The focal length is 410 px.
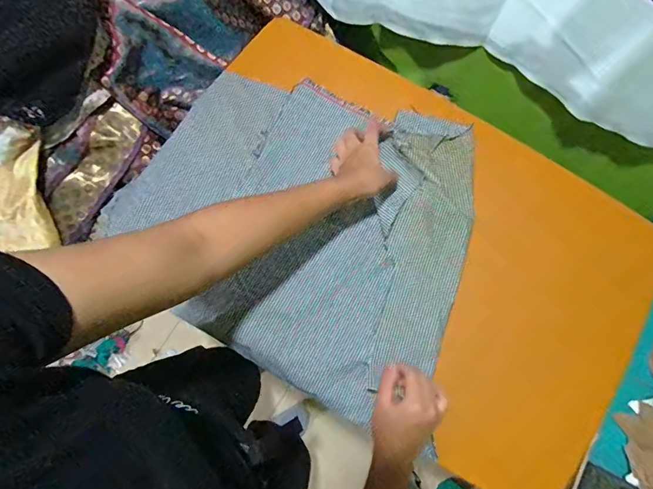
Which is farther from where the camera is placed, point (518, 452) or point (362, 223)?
point (518, 452)

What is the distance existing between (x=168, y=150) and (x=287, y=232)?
32.1 cm

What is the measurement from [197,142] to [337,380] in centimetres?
42.2

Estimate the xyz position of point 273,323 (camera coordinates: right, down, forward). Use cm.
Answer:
(-7.7, 11.5, 59.7)

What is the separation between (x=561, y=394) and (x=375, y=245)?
1.337 ft

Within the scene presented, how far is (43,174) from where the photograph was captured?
704mm

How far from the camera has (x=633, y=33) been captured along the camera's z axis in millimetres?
597

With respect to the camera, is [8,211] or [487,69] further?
[487,69]

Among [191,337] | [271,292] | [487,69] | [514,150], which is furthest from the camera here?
[191,337]

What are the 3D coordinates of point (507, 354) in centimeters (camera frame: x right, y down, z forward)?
(33.6, 20.5, 76.5)

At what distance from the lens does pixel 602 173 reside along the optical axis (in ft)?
2.943

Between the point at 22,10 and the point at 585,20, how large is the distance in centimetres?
80.5

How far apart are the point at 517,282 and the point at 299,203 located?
0.536 m

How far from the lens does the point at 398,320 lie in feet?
1.928

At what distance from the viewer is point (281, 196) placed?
17.20 inches

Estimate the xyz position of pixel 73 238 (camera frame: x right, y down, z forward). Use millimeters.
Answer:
(-474, -10, 768)

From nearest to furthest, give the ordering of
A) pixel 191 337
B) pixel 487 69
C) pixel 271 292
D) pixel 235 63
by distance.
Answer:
pixel 271 292 < pixel 235 63 < pixel 487 69 < pixel 191 337

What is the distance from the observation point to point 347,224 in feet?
2.021

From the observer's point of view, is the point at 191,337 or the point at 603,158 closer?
the point at 603,158

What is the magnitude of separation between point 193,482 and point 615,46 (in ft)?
2.925

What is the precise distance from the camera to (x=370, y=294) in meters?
0.600

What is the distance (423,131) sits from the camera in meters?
0.641

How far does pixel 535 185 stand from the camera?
767 mm
